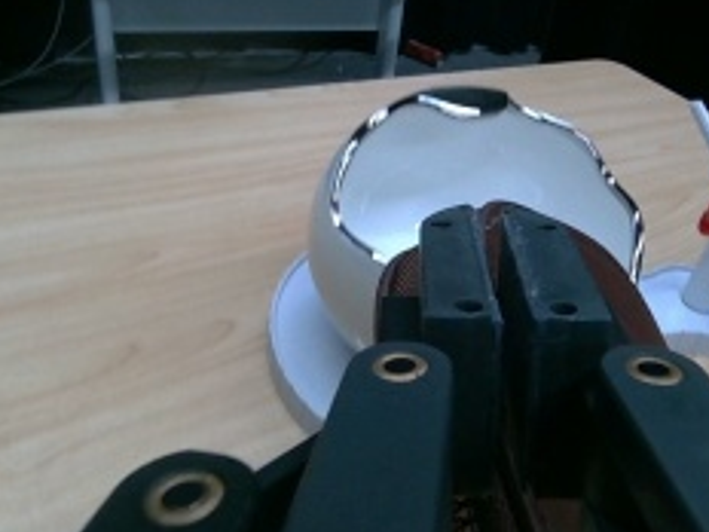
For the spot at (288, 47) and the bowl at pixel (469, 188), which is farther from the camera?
I think the spot at (288, 47).
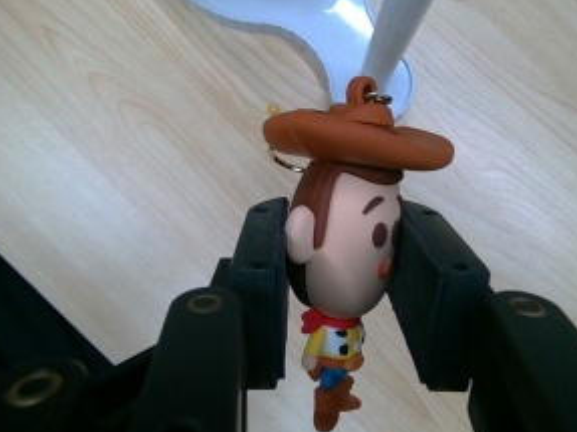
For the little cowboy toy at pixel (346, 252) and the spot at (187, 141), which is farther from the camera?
I think the spot at (187, 141).
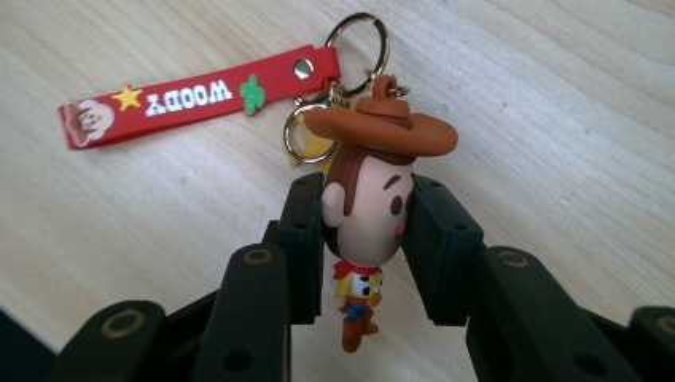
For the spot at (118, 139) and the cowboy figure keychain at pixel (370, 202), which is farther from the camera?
I think the spot at (118, 139).
